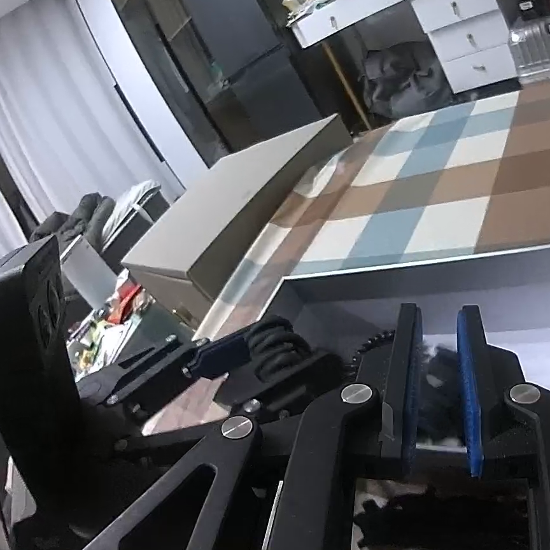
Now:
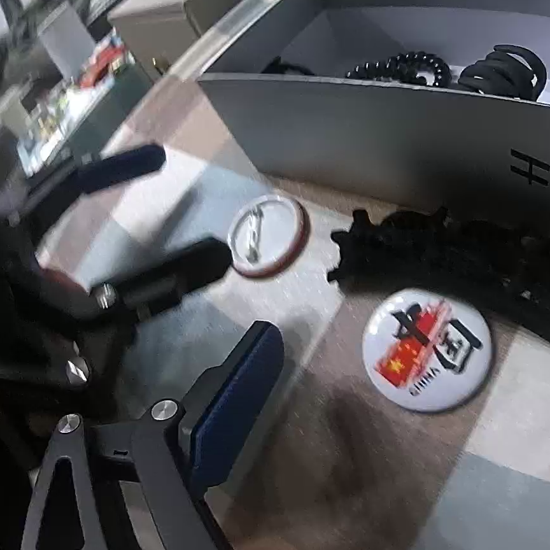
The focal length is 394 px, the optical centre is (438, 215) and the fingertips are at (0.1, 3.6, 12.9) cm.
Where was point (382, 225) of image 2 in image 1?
[382, 509]
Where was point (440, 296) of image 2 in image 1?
out of view
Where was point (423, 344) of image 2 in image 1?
out of view
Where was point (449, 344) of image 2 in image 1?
out of view
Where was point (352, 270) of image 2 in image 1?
[370, 541]
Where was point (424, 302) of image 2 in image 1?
out of view
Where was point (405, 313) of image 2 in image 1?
out of view
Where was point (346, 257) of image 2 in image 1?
[366, 533]
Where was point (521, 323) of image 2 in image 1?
out of view
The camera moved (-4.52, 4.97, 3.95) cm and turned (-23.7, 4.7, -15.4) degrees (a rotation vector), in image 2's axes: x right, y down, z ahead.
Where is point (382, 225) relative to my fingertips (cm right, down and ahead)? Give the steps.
Match in image 1: (382, 509)
Lens distortion: too large to triangulate
Estimated depth ≈ 13.8 cm
Right of the camera = (x - centre x) * depth / focal length = (382 - 438) * 13.8 / 394 = -2.0 cm
Down from the camera = (y - centre y) * depth / focal length = (225 - 215) * 13.8 / 394 = 0.4 cm
From the fingertips = (right, down, depth) - fingertips = (-2.0, 0.4, 13.8) - (0.1, 3.6, 12.9) = (-2.1, -3.2, 0.9) cm
Is that point where the fingertips would close? no
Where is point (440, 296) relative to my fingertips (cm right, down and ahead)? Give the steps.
Match in image 1: out of view, so can't triangulate
Estimated depth ≈ 12.9 cm
Right of the camera = (x - centre x) * depth / focal length = (440 - 438) * 12.9 / 394 = 0.1 cm
Down from the camera = (y - centre y) * depth / focal length = (296 - 215) * 12.9 / 394 = 2.7 cm
From the fingertips = (right, down, depth) - fingertips = (0.1, 2.7, 12.9) - (0.1, 3.6, 12.9) = (0.0, -0.9, 0.0) cm
Is that point where the fingertips would close? yes
